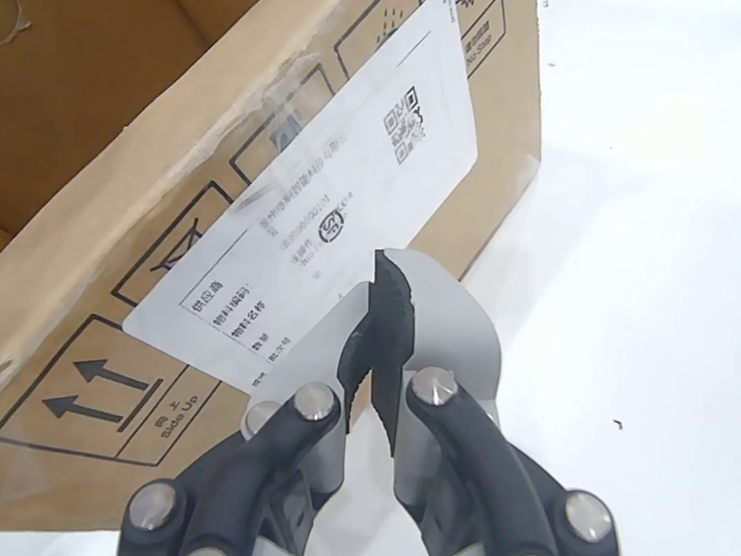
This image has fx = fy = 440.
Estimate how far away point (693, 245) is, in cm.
20.6
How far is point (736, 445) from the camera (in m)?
0.17
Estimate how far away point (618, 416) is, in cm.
18.7
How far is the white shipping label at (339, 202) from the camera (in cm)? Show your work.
Actual size ~ 12.9 cm
Edge pixels: (188, 363), (465, 70)
Apparent size = sqrt((465 - 188)**2 + (363 - 70)**2) = 403 px
Distance = focal length * actual size / apparent size = 440 * 12.9 / 403 = 14.1 cm
